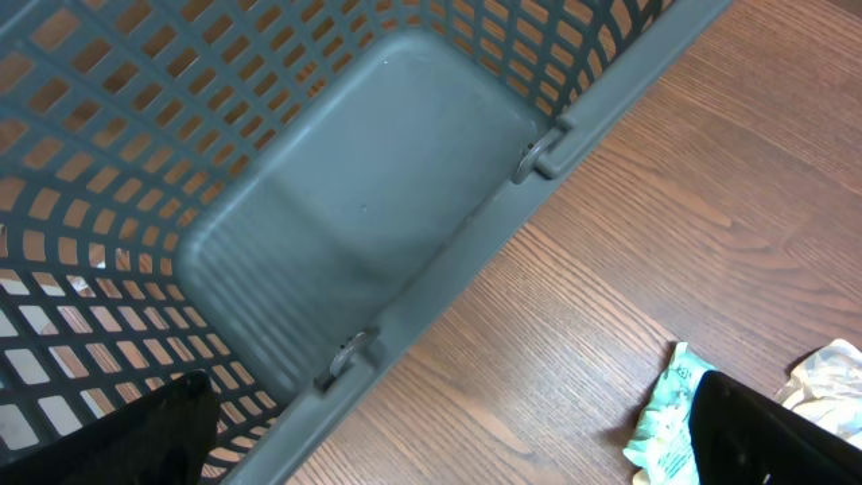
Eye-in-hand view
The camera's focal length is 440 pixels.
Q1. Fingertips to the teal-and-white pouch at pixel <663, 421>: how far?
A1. 34.4 centimeters

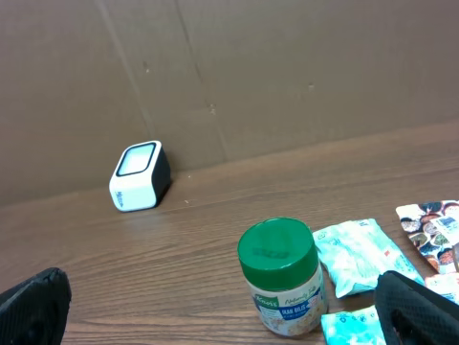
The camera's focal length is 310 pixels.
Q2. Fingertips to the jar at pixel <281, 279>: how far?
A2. 15.8 centimeters

